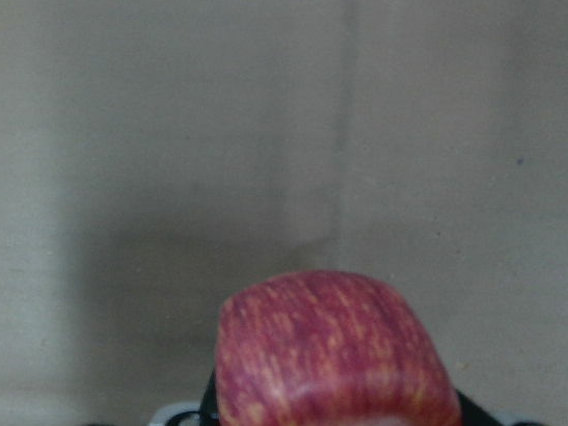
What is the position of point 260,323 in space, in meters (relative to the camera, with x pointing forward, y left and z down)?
(0.129, 0.006, 0.030)

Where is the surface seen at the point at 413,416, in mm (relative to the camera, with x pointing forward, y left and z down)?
(117, -32, 50)

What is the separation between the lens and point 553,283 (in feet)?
0.54

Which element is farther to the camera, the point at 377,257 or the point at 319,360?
the point at 377,257

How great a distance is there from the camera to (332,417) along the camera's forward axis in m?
0.11

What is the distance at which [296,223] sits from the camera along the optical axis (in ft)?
0.54

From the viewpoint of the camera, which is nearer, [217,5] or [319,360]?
[319,360]

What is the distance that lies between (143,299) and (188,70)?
0.263ft

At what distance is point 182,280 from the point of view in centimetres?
16.7

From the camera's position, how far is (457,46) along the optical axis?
154mm

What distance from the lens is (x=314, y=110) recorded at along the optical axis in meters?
0.16

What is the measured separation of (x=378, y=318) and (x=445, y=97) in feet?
0.25

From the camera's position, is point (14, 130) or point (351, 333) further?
point (14, 130)

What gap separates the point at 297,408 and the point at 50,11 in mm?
143

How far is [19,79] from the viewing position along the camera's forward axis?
0.16m

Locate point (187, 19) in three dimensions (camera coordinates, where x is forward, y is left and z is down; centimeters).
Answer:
(15.5, 3.1, -6.2)

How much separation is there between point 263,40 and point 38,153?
8.5cm

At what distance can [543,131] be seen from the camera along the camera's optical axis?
0.517 ft

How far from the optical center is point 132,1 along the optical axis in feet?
0.51

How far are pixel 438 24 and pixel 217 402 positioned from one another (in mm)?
130

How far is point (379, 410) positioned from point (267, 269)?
0.07 meters
